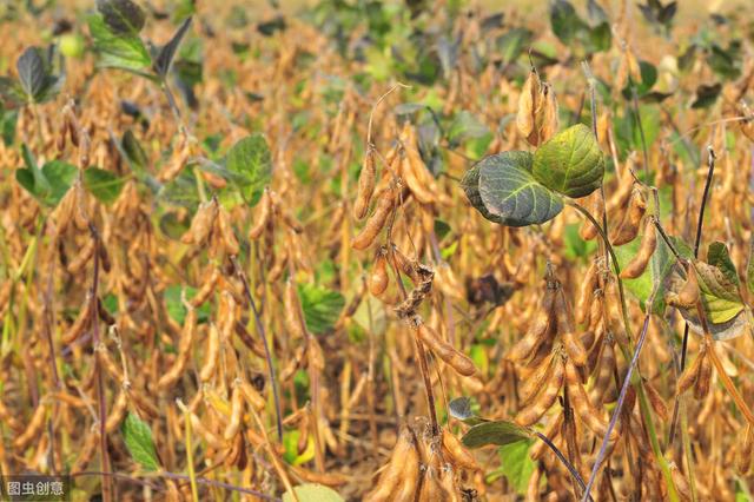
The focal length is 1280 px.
The dry soybean pod seen at column 182, row 351 sits 0.846 m from the camera.
Along the camera's viewing axis, the dried stem seen at column 265, row 348 is 0.857 m out.
From where the picture was taken, the green leaf seen at column 510, row 191 is about 0.633 m away.
Between the spot at pixel column 218, row 240 and the spot at pixel column 528, row 368, the greater distance from the camera belongs to the spot at pixel column 218, row 240.
From the viewpoint of this photo, the spot at pixel column 13, row 85 is 1.082 m away.
The range from the camera to the ripe pod seen at column 365, row 185 is 0.692 m.
The plant branch seen at column 695, row 253 is at a depth of 0.695 m.
